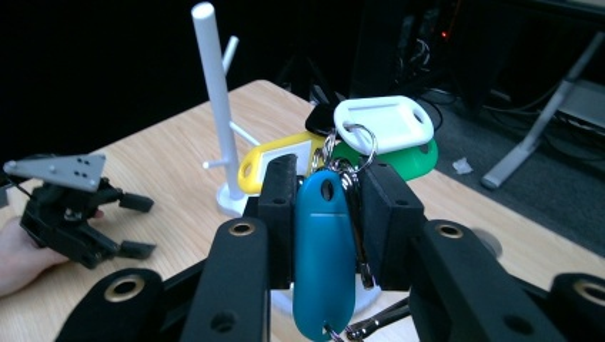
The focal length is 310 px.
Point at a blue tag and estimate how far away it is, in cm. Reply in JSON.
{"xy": [324, 244], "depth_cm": 8.5}
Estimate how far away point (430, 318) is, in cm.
6.6
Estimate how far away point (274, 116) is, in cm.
61.1
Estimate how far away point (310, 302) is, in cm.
8.6
